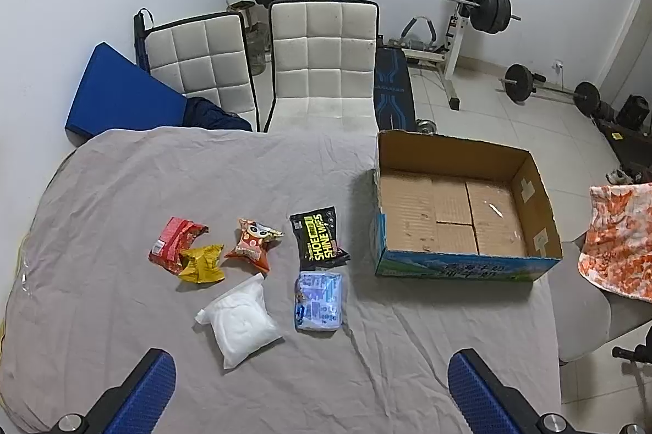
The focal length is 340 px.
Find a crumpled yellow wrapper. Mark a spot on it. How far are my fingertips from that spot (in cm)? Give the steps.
Where the fingertips would meet: at (309, 340), depth ≈ 13.1 cm
Crumpled yellow wrapper: at (201, 265), depth ≈ 56.5 cm
Forward = object depth - fingertip depth = 56.5 - 13.1 = 43.4 cm
Right of the fingertips ≈ -18.8 cm
Down from the fingertips ≈ -1.3 cm
Straight-line distance = sqrt(forward^2 + right^2 + down^2) = sqrt(43.4^2 + (-18.8)^2 + (-1.3)^2) = 47.3 cm
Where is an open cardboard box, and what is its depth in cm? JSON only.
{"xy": [458, 208], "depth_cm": 65.7}
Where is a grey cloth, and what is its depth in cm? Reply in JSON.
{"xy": [308, 385], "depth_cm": 50.4}
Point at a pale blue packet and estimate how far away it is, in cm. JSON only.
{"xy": [319, 301], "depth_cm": 53.9}
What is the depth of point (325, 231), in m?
0.631
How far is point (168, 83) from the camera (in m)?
1.112
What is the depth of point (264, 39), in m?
1.996
